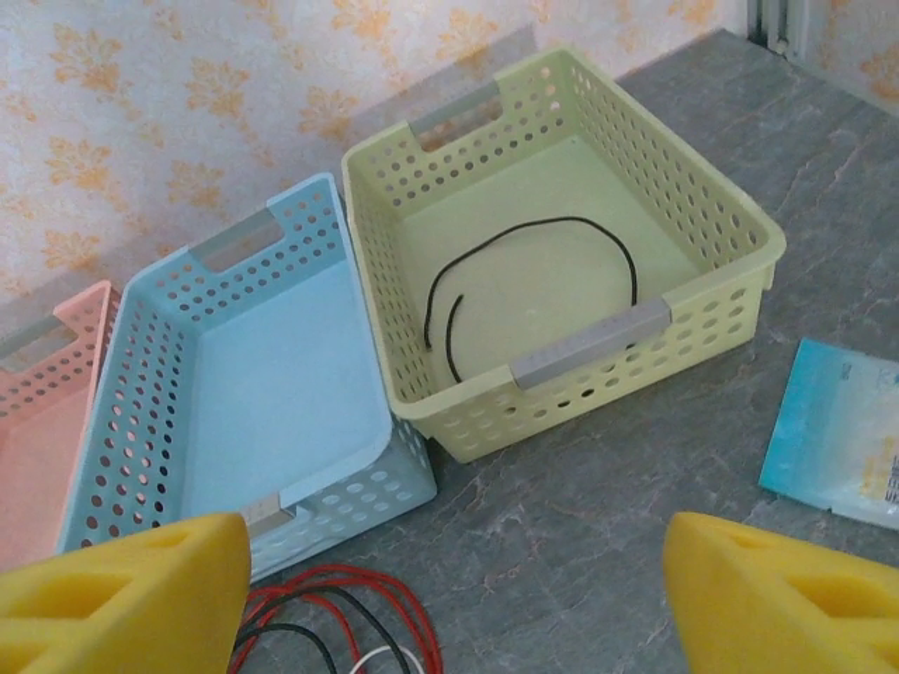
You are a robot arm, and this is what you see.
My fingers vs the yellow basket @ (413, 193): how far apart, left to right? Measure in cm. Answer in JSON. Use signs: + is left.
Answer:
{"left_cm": 3.8}
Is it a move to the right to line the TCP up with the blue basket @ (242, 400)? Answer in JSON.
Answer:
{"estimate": false}
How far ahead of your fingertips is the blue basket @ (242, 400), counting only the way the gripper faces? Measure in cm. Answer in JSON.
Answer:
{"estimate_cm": 30.9}
